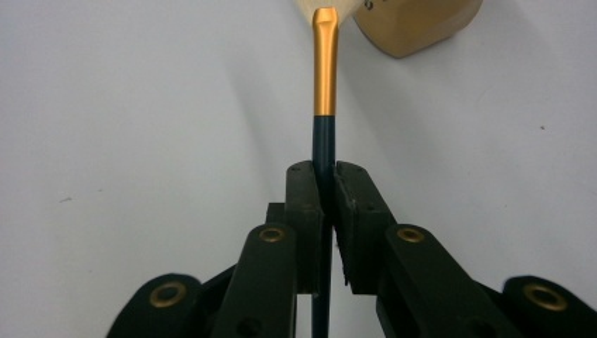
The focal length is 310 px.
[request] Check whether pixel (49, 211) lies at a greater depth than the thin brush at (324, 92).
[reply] yes
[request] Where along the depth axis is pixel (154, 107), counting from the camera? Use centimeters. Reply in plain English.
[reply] Estimated at 18.0 cm.
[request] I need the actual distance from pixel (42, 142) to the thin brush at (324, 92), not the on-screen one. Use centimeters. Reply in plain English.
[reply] Estimated: 18.0 cm.
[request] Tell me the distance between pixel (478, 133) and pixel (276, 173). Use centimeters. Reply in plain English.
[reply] approx 11.5 cm
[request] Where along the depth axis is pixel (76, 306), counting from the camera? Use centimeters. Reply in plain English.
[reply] Roughly 15.5 cm from the viewpoint.
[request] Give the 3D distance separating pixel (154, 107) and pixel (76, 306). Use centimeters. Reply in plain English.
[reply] Roughly 11.2 cm in a straight line.
